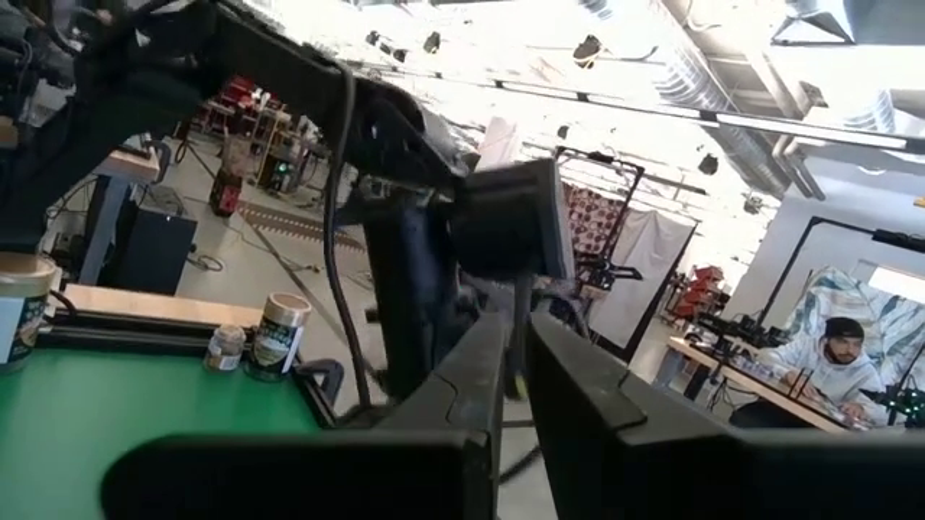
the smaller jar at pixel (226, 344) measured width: 43 mm
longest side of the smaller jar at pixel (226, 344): 60 mm
